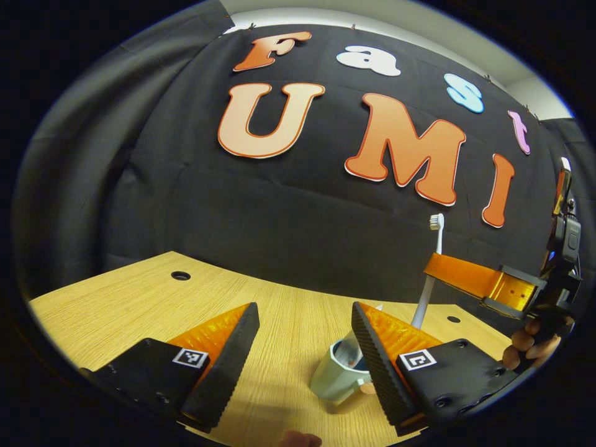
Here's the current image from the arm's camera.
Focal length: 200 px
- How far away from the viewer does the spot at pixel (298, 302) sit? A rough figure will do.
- 504 millimeters
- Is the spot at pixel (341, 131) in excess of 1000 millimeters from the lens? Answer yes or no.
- no
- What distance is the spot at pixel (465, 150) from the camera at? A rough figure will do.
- 471 millimeters
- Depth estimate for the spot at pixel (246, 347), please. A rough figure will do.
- 104 millimeters
